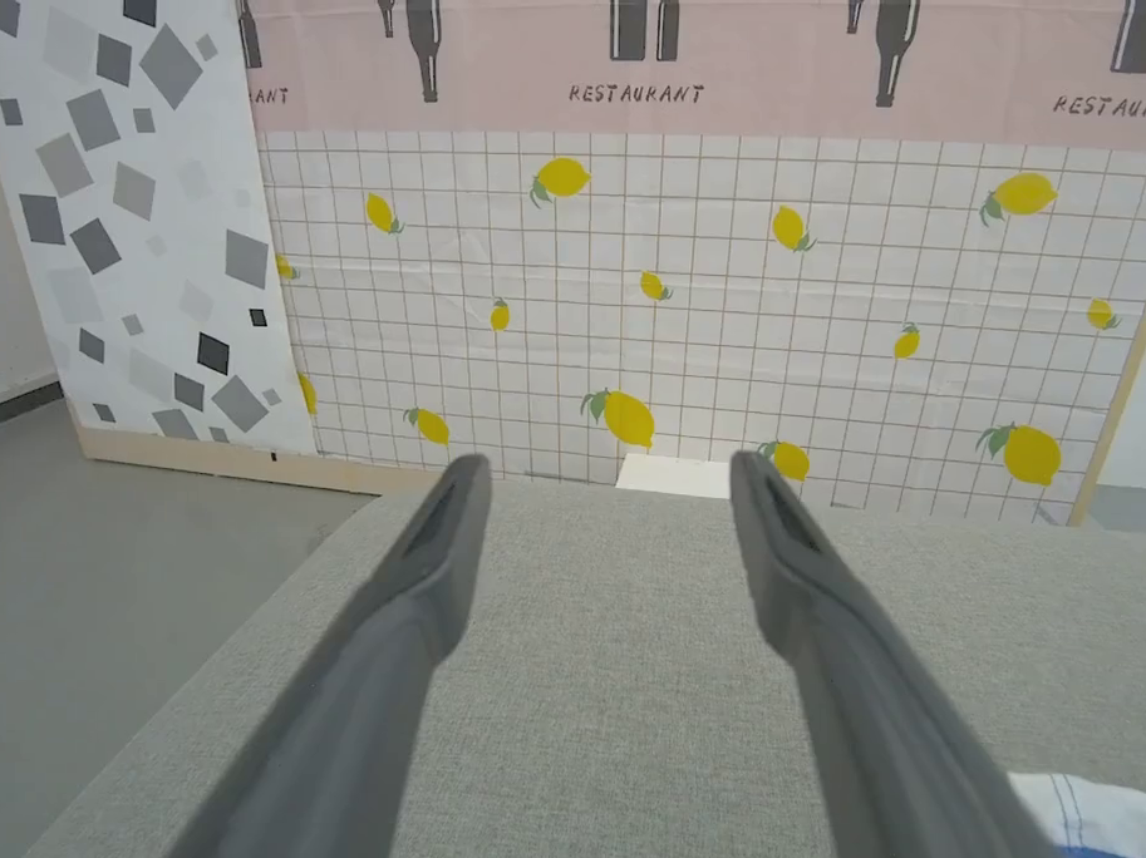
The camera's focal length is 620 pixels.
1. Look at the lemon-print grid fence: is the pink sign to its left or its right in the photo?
right
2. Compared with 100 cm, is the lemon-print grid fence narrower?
yes
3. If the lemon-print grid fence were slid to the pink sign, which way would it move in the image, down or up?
up
